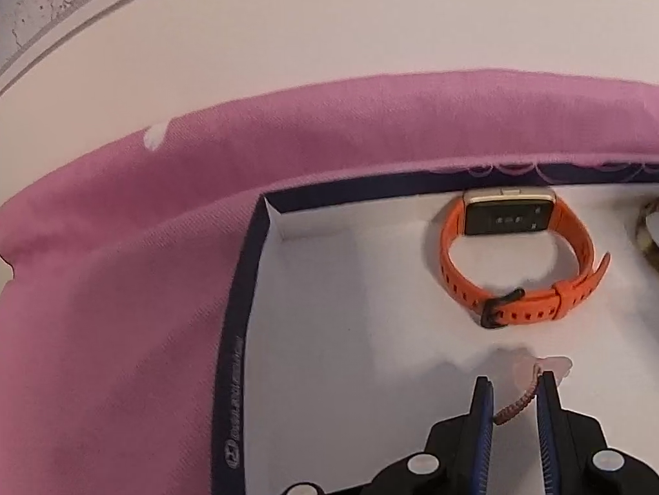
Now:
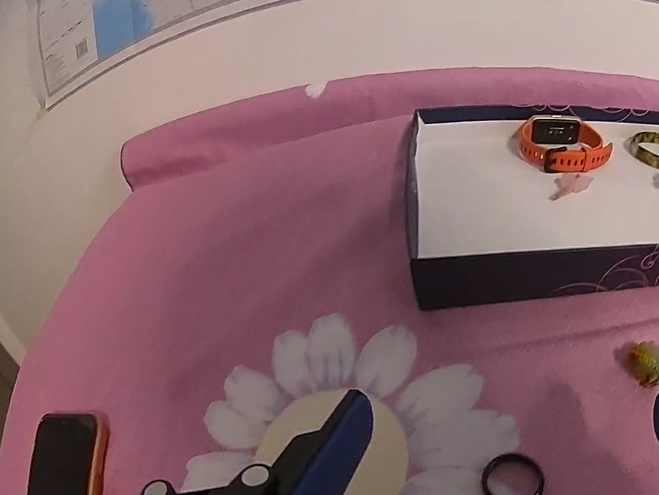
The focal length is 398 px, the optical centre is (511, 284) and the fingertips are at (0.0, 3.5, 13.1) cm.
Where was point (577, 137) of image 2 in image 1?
[547, 224]
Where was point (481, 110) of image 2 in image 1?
[379, 182]
